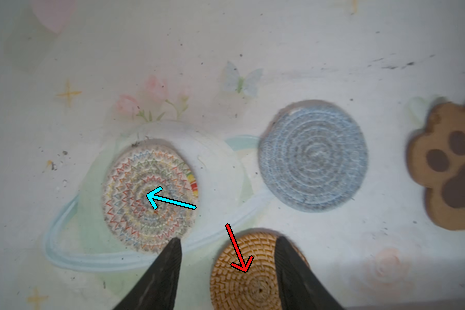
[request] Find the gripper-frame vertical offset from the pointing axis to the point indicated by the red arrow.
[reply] Seen from the wrist camera, the point indicated by the red arrow sits off the gripper axis vertically, at 0.099 metres down.
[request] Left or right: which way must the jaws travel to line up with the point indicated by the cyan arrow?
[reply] The point indicated by the cyan arrow is positioned to the gripper's left.
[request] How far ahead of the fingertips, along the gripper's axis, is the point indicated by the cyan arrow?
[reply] The fingertips would come level with the point indicated by the cyan arrow after a forward move of 0.088 metres.
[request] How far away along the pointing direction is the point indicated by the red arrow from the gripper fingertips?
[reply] In the pointing direction, the distance still to close between the jaws and the point indicated by the red arrow is 0.047 metres.
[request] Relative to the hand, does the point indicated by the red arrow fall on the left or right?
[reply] To reach the point indicated by the red arrow, the hand has to go right.
